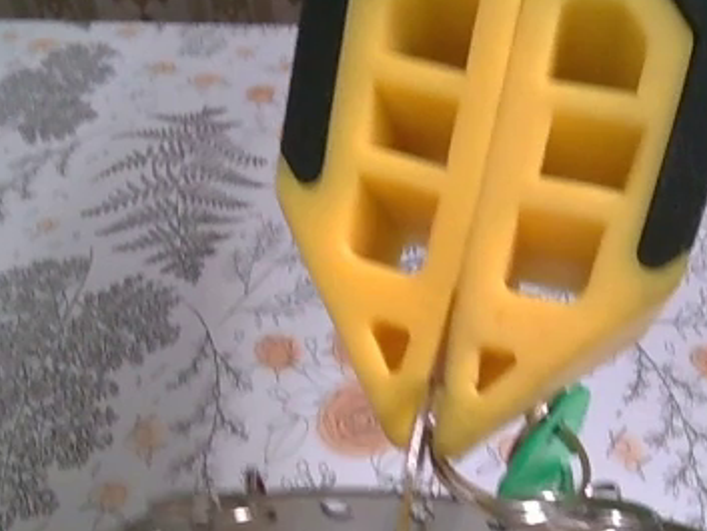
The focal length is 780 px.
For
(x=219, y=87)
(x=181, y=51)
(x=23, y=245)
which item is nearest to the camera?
(x=23, y=245)

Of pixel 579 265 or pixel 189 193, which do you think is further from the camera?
pixel 189 193

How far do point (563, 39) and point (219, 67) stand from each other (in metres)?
0.49

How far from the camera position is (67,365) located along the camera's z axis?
1.217 ft

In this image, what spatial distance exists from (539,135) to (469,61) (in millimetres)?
12

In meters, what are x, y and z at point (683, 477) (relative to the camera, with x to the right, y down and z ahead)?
(0.135, 0.087, 0.300)

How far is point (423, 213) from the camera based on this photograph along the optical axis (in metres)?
0.10

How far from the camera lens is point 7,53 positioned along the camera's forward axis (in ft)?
1.92

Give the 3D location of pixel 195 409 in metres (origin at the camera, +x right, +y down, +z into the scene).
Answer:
(-0.068, 0.063, 0.347)

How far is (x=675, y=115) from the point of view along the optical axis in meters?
0.09

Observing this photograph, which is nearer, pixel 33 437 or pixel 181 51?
pixel 33 437

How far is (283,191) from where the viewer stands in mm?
100

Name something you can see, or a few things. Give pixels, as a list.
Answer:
- keyring (611, 529)

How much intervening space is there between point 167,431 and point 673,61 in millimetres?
295

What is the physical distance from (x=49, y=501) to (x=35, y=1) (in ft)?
1.58

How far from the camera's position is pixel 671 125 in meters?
0.09

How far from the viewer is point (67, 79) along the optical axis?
55.6 centimetres

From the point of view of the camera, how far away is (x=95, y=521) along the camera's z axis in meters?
0.31
